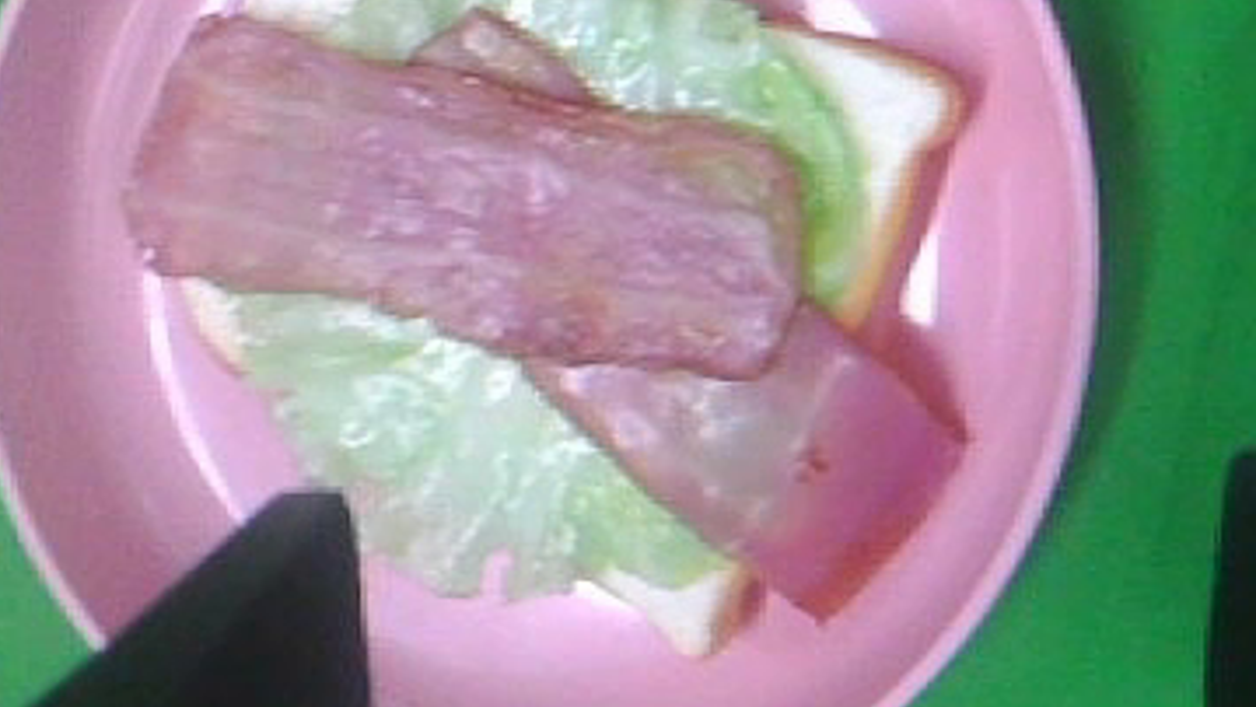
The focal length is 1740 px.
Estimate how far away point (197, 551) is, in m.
0.337
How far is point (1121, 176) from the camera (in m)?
0.313
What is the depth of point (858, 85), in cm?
29.6
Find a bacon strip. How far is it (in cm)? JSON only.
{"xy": [568, 232], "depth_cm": 29.9}
